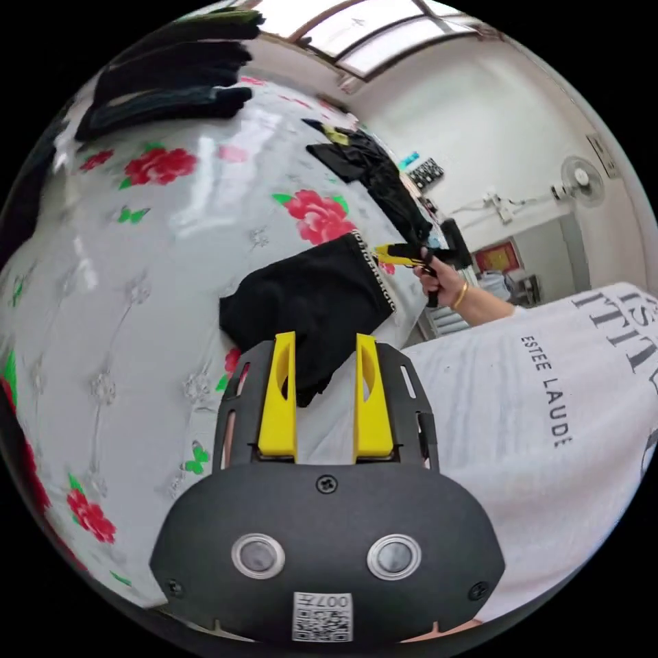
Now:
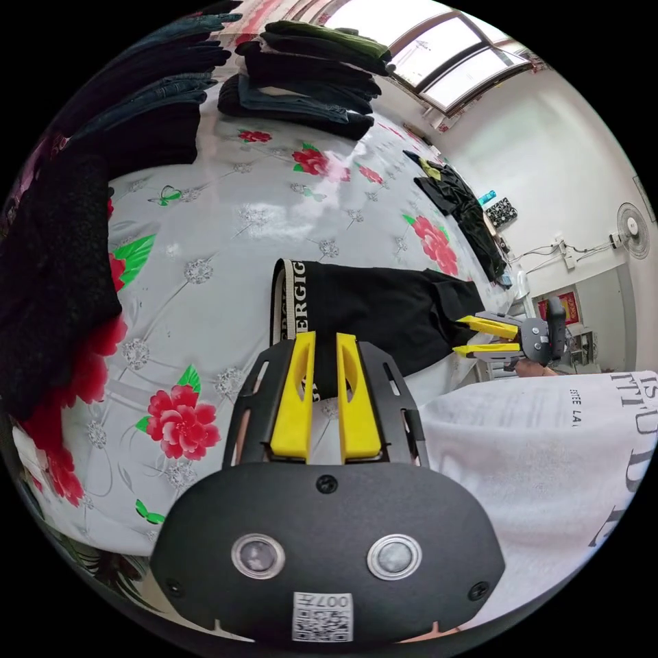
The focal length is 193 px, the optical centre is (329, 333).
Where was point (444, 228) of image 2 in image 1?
[342, 198]
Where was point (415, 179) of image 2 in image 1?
[307, 147]
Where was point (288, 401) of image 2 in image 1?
moved
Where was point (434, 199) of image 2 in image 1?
[332, 166]
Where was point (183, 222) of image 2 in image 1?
out of view
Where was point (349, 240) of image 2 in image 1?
[170, 263]
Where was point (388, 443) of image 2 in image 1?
on the gripper
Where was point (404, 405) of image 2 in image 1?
on the gripper
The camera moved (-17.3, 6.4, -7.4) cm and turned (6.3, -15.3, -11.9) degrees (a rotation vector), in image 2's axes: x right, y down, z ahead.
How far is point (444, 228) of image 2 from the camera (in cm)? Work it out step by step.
Match in image 1: (342, 198)
Lens distortion: too large to triangulate
Estimated depth ≈ 59.3 cm
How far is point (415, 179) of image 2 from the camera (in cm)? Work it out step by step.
Match in image 1: (307, 147)
Lens distortion: too large to triangulate
Estimated depth ≈ 62.2 cm
